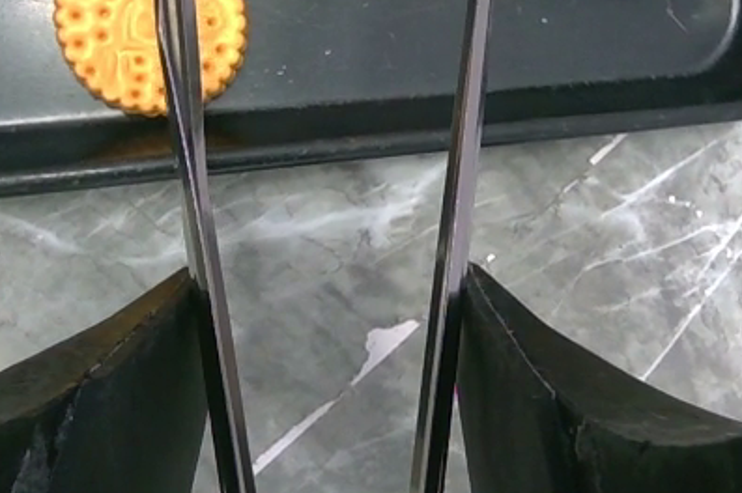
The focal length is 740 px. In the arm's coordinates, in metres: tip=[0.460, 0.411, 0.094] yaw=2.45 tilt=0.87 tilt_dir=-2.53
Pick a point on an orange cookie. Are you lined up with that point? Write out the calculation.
Orange cookie: at (107, 34)
Going straight down, the gripper lands at: (275, 241)
Gap right in the picture ≈ -0.045 m
Gap up in the picture ≈ 0.056 m
Picture right, in the arm's axes = (cos(yaw), sin(yaw)) = (cos(2.45), sin(2.45)) = (-0.770, 0.638)
Picture up, in the arm's axes = (-sin(yaw), cos(yaw)) = (-0.638, -0.770)
Move = gap right × picture right + gap up × picture up = -0.045 × (-0.770, 0.638) + 0.056 × (-0.638, -0.770) = (-0.001, -0.072) m
New position = tip + move = (0.460, 0.411) + (-0.001, -0.072) = (0.459, 0.339) m
Distance to move = √((-0.001)² + (-0.072)²) = 0.072 m
Lined up (within 0.02 m)? 0.072 ≥ 0.02, so no
